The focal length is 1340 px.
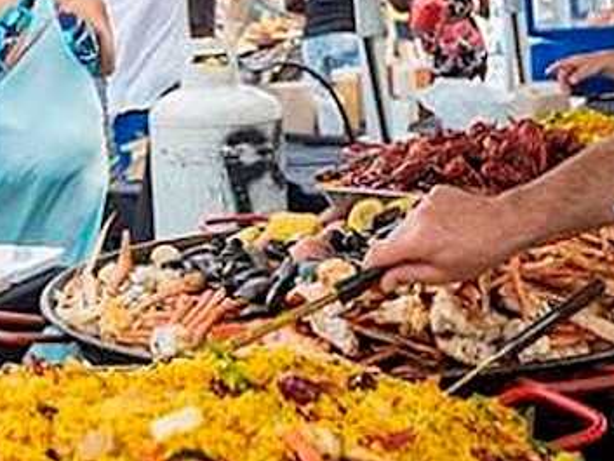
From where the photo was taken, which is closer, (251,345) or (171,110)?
(251,345)

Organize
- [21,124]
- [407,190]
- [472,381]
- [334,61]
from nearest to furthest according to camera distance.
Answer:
[472,381], [407,190], [21,124], [334,61]

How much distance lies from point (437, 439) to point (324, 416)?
0.44ft

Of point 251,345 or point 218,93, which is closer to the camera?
point 251,345

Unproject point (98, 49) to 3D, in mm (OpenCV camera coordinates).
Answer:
(-776, -671, 4887)

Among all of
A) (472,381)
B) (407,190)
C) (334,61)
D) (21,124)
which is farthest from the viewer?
(334,61)

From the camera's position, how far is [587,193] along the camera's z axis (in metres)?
2.08

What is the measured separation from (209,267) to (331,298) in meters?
0.54

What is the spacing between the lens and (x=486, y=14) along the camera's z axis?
31.8 feet

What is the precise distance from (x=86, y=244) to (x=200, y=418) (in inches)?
130

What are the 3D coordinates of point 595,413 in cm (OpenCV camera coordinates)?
(38, 24, 180)

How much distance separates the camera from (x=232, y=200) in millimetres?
3385

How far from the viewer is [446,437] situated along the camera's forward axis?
5.03 ft

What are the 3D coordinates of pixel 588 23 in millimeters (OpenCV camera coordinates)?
(1419, -1051, 6797)

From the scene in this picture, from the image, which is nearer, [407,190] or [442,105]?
[407,190]

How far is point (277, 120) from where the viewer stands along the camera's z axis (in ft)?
11.3

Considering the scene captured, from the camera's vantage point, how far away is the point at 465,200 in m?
2.06

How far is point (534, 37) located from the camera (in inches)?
272

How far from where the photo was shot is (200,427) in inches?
51.9

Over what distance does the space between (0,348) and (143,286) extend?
0.41 meters

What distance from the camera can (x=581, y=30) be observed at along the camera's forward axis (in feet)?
22.3

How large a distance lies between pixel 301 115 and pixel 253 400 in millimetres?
3939

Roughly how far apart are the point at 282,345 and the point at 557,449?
50 centimetres
